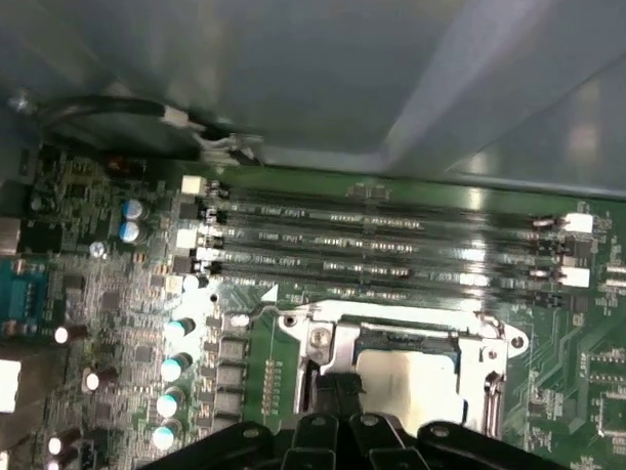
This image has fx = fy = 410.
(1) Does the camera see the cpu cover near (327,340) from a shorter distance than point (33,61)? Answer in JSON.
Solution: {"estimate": false}
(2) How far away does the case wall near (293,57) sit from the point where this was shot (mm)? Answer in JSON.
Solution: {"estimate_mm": 86}
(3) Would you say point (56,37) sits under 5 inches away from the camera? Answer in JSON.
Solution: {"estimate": true}
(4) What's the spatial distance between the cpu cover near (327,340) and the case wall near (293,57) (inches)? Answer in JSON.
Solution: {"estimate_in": 4.4}
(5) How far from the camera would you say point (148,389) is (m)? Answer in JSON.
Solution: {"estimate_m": 0.165}
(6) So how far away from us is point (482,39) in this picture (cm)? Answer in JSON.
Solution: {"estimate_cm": 7.1}
